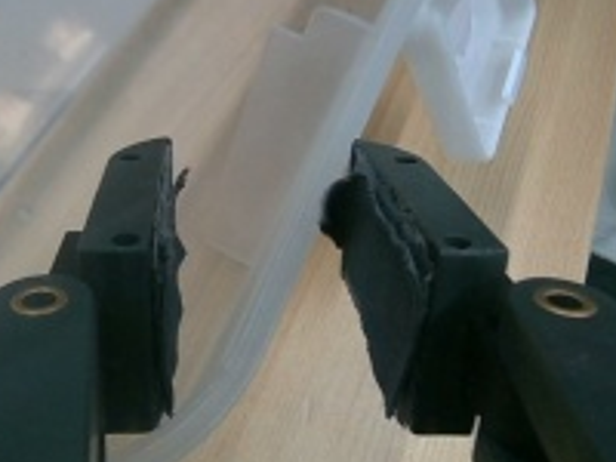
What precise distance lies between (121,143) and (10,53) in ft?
0.173

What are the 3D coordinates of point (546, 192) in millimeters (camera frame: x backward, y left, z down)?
(-253, -84, -14)

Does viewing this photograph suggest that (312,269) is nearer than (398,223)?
No

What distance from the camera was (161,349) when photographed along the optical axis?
83 millimetres

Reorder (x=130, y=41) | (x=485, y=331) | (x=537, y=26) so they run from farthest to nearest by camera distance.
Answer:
(x=537, y=26) > (x=130, y=41) > (x=485, y=331)

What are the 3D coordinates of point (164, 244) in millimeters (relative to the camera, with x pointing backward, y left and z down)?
(-88, 19, 2)

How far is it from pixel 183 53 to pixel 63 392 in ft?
0.648

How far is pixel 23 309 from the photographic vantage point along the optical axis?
70 mm

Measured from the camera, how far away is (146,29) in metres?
0.240

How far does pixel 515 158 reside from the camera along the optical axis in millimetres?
257

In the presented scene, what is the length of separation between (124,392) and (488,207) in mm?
183

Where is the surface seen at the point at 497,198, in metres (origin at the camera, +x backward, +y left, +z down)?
(-0.245, -0.065, -0.012)

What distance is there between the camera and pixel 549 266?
237 mm

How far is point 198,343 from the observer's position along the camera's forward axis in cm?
18.9

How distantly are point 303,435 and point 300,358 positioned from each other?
22 mm

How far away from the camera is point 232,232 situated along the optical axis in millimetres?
204

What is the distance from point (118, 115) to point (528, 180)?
14.7 cm

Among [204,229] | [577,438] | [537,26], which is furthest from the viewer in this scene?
[537,26]

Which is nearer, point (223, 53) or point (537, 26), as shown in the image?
point (223, 53)

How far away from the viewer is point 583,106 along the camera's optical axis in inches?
11.00

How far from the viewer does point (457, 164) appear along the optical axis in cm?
24.8

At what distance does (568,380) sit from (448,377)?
0.022 m

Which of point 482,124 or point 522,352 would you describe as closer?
point 522,352
